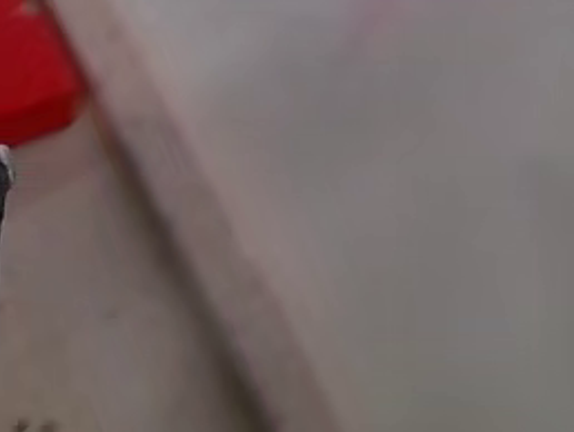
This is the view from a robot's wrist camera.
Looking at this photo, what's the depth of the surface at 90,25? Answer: 13.9 centimeters
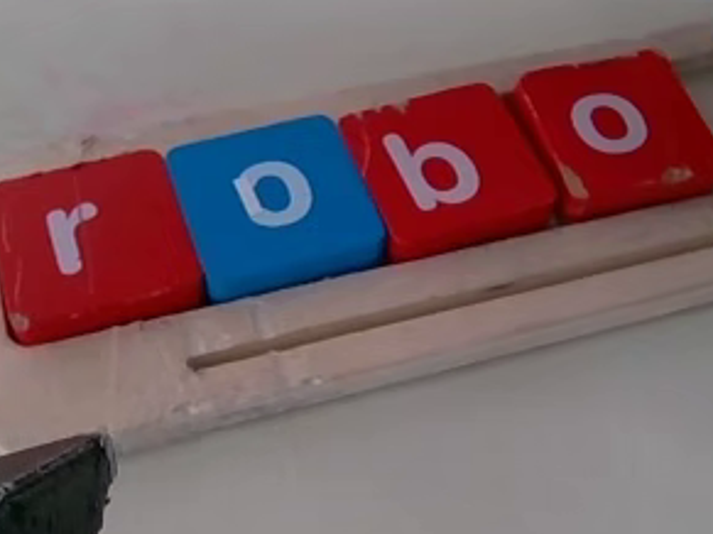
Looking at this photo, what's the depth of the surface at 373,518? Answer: 14.1 centimeters
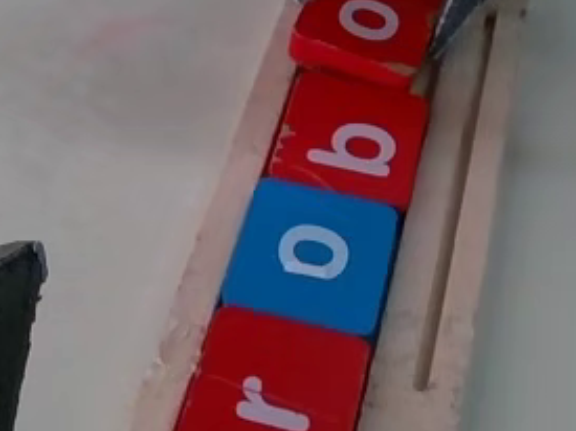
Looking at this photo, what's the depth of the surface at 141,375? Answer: 16.6 centimeters
